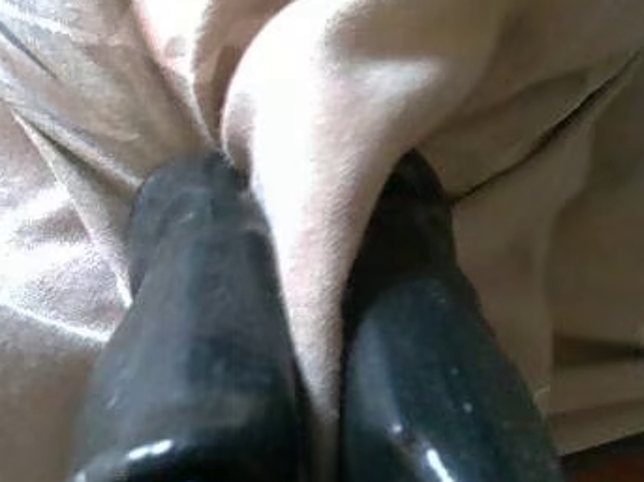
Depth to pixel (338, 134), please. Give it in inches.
approximately 2.4in

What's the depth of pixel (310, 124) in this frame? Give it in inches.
approximately 2.5in

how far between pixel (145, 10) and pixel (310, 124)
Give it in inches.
approximately 1.1in

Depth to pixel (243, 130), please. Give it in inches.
approximately 2.8in

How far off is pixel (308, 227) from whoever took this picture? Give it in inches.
approximately 2.4in

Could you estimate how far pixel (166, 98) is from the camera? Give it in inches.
approximately 3.2in

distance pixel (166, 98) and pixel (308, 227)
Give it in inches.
approximately 1.2in

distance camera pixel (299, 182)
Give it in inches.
approximately 2.4in

